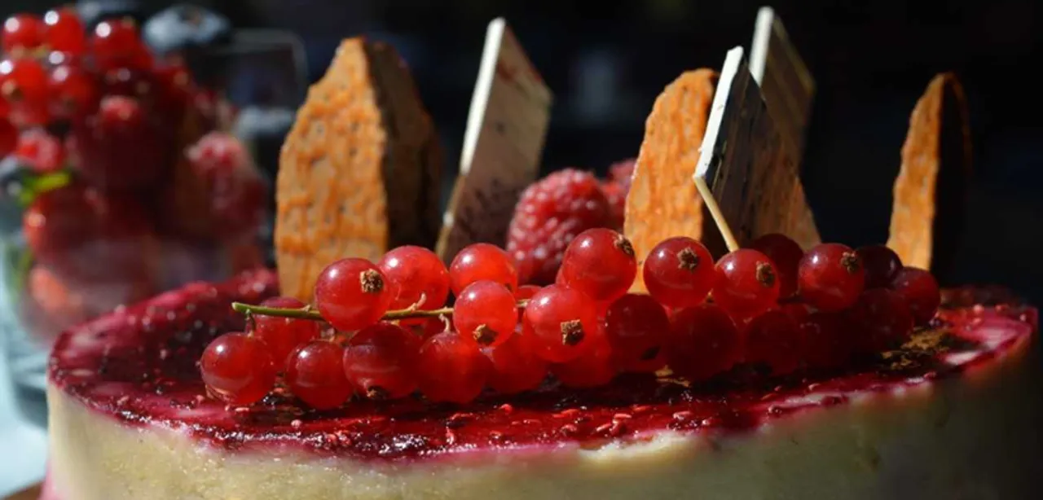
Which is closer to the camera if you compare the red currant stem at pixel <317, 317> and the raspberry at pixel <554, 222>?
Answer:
The red currant stem
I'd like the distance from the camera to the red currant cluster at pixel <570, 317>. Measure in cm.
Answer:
~22.0 cm
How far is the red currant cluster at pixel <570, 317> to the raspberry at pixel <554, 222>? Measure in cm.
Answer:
~4.6 cm
